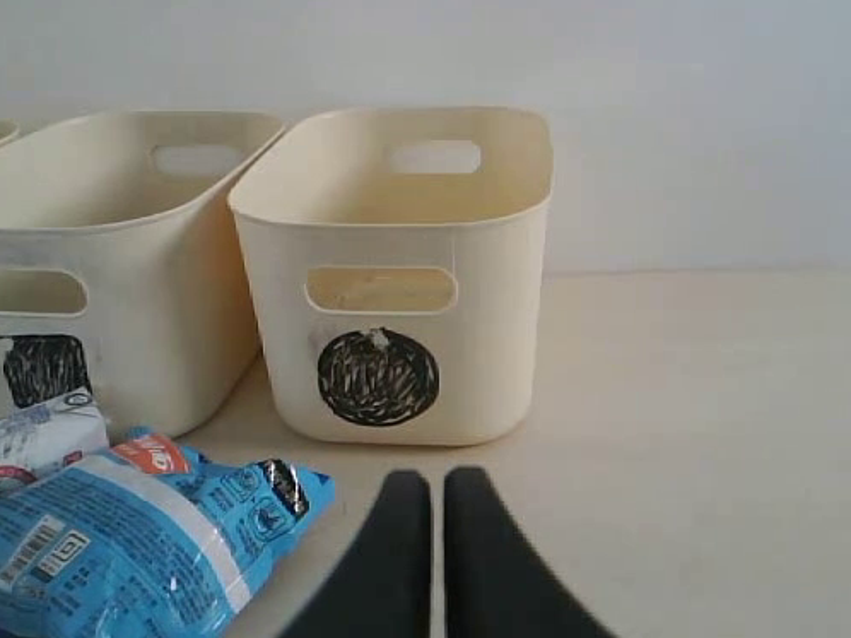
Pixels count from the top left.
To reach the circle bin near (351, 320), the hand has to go left.
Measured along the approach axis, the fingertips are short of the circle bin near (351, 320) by 0.313 m.
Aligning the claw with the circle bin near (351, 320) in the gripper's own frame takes 0.044 m to the left and 0.093 m down.
